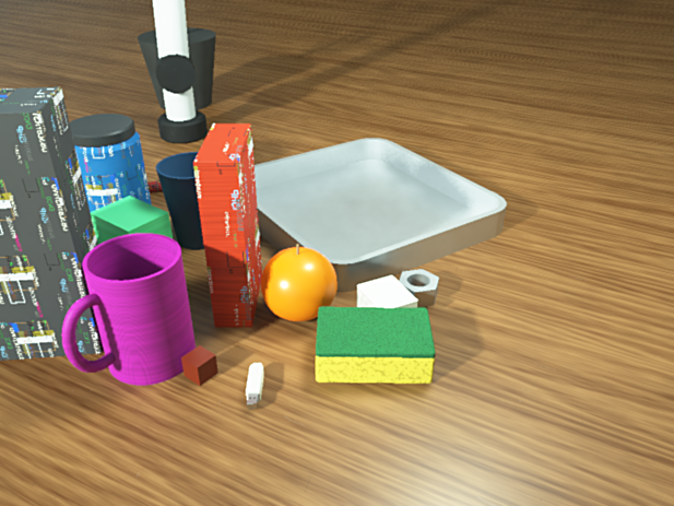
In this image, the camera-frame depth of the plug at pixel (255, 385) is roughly 52 centimeters.
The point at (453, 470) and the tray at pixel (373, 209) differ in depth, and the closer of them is the point at (453, 470).
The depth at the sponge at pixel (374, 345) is 53 centimeters.
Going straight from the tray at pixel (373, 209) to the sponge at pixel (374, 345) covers 32 centimeters.
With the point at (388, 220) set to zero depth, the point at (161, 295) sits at -29 centimeters.
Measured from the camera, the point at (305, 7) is 207 centimeters away.
